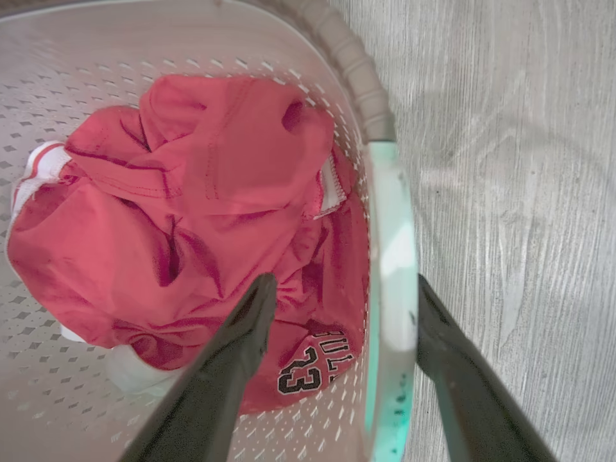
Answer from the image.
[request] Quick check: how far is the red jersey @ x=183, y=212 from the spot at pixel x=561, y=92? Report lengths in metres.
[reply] The distance separating the red jersey @ x=183, y=212 and the spot at pixel x=561, y=92 is roughly 0.272 m.
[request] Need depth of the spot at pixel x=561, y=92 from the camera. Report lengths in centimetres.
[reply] The spot at pixel x=561, y=92 sits 21.1 cm from the camera.
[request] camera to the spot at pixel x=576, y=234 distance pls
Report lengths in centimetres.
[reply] Seen from the camera, the spot at pixel x=576, y=234 lies at a depth of 21.9 cm.
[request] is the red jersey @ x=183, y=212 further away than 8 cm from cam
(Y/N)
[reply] Y
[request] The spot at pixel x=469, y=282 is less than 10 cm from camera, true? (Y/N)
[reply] N
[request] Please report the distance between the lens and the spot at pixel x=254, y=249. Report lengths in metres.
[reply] The depth of the spot at pixel x=254, y=249 is 0.174 m.
